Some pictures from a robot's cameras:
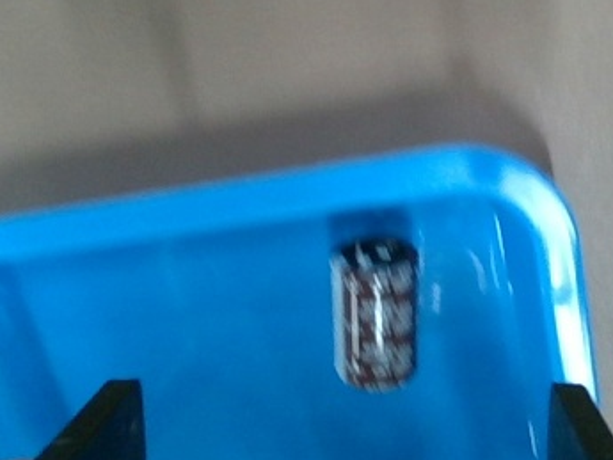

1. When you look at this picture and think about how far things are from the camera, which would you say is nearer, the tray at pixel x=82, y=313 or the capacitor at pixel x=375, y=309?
The capacitor
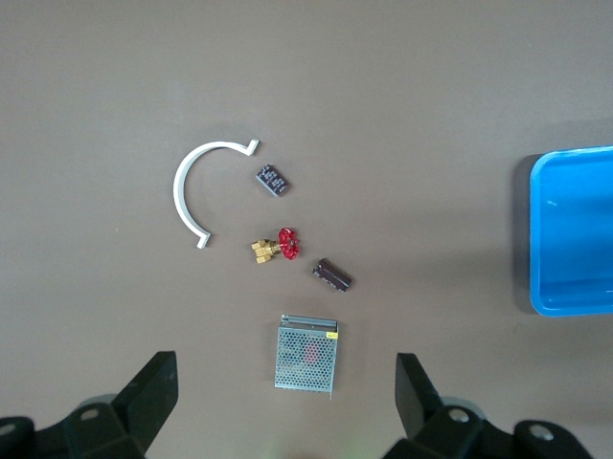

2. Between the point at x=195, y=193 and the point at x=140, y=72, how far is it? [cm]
21.0 centimeters
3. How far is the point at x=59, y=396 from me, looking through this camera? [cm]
69.3 centimeters
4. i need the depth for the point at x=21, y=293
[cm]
66.3 centimeters
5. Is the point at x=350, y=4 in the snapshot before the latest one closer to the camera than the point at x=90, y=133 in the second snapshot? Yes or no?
Yes
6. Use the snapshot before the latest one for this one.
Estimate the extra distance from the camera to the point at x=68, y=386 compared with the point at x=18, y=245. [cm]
6.8 centimeters
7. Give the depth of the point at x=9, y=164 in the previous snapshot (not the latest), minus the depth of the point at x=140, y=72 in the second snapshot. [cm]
-31.9 centimeters
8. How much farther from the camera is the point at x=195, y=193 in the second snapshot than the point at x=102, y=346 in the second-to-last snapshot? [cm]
32.3 centimeters
